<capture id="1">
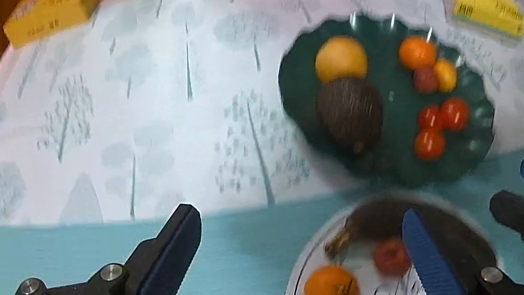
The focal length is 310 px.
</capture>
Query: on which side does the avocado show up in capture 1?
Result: right
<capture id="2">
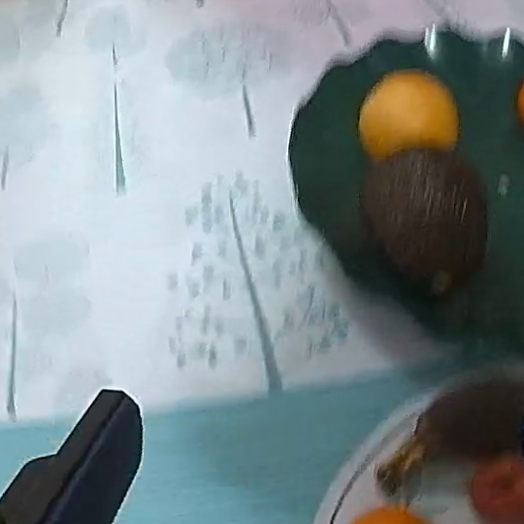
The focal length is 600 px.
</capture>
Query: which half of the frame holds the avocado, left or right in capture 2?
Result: right
